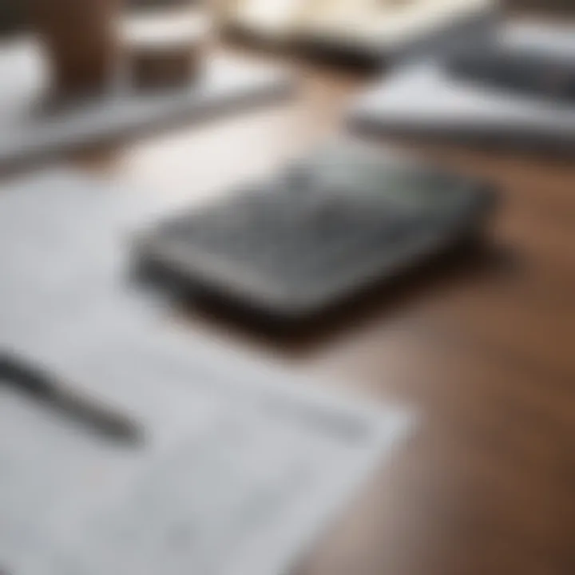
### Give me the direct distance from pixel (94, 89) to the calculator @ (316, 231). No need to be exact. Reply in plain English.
Just about 0.27 m.

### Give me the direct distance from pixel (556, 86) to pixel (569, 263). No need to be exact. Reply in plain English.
Just about 0.23 m.

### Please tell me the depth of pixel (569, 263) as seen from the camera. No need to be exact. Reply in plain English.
Somewhere near 0.71 m.

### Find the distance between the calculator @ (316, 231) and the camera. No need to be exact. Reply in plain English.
0.70 m, roughly.

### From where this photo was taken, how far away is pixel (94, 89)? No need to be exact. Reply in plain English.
Maybe 0.92 m.

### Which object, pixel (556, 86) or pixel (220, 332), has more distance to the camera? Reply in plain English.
Pixel (556, 86) sits farther back.

